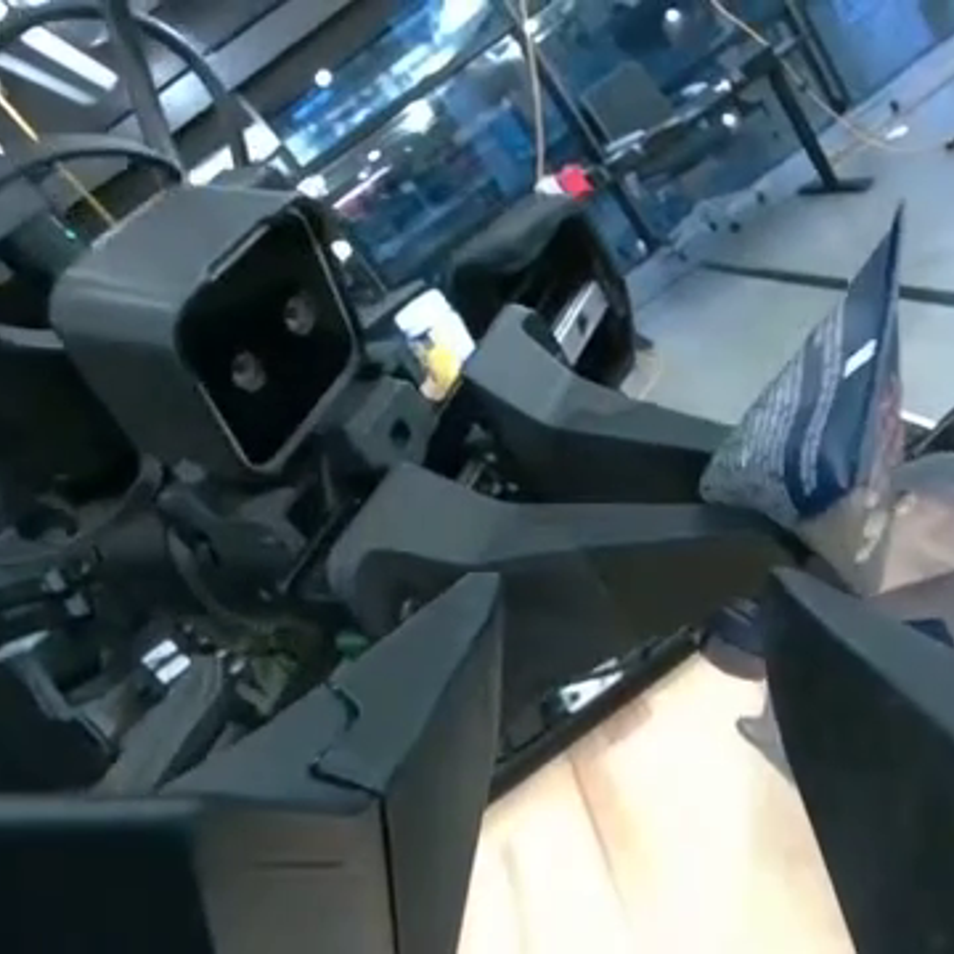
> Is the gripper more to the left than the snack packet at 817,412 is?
yes
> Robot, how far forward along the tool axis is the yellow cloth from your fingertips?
no yellow cloth in view
